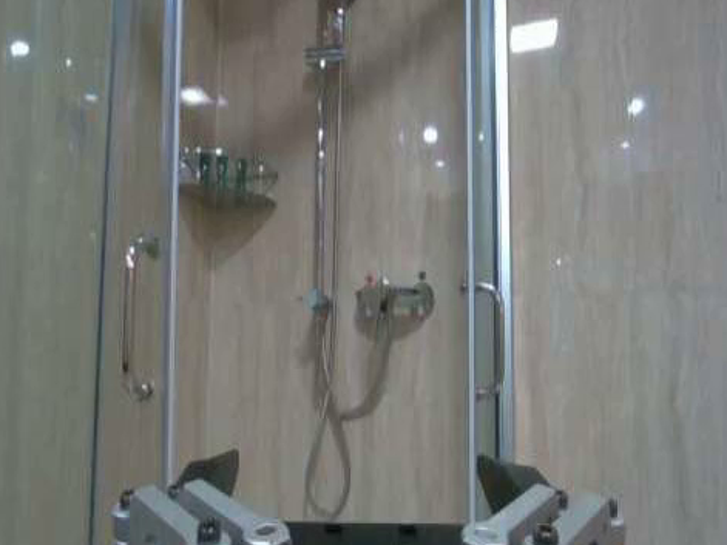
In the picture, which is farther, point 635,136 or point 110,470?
point 635,136

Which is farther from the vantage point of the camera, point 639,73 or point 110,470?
point 639,73

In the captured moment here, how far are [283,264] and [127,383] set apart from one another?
809mm

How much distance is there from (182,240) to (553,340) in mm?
940

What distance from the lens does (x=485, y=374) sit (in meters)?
0.87

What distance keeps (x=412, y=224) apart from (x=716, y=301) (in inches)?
26.89

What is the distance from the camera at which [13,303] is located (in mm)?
703

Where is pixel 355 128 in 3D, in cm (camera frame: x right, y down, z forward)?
(-2.3, -29.3, 138.9)

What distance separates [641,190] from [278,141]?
92.3 centimetres

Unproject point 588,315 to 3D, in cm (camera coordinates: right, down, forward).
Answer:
(52.1, 7.7, 119.6)

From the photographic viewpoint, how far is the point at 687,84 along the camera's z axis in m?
1.20

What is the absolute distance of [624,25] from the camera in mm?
1247

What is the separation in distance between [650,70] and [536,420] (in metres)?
0.67

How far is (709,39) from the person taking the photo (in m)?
1.20

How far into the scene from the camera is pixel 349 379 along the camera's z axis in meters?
1.31

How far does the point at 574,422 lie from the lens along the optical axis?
1.18 m

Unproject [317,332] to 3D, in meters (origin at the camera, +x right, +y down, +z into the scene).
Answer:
(-0.125, 0.122, 1.343)

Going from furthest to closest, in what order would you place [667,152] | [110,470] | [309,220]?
[309,220] → [667,152] → [110,470]

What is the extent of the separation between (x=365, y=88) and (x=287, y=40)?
26.5cm

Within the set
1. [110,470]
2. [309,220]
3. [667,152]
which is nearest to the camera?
[110,470]

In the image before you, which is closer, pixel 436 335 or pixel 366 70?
pixel 436 335

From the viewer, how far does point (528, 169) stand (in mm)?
1266

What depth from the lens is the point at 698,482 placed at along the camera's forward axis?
1.10m
